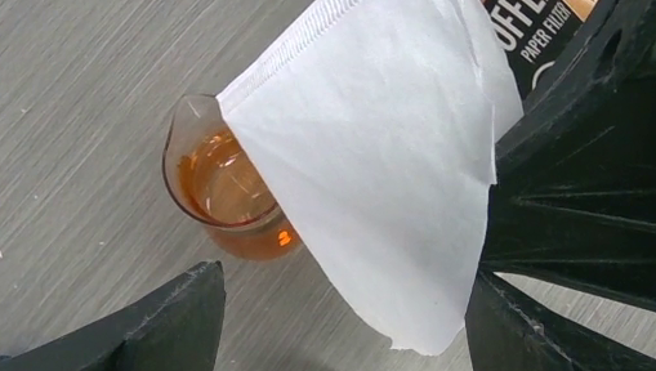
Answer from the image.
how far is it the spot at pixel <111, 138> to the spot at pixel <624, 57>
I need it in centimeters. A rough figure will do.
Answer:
41 cm
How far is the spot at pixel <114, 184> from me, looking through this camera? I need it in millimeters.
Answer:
432 mm
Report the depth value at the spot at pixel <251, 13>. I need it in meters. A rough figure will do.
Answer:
0.46 m
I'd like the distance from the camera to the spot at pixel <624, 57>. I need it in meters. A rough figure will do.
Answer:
0.09 m
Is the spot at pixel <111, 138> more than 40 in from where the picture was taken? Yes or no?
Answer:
No
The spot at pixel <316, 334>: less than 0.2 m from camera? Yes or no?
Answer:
No
